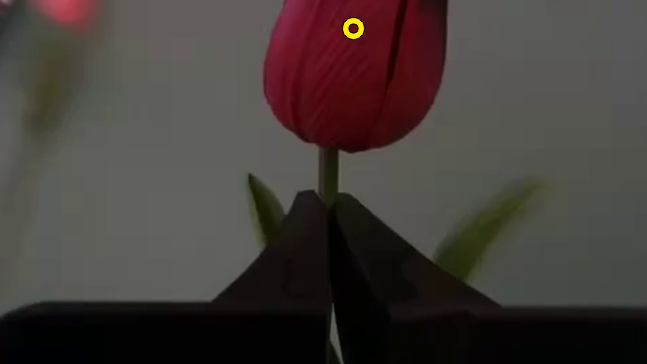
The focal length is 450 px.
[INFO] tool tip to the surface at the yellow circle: 5 centimetres.
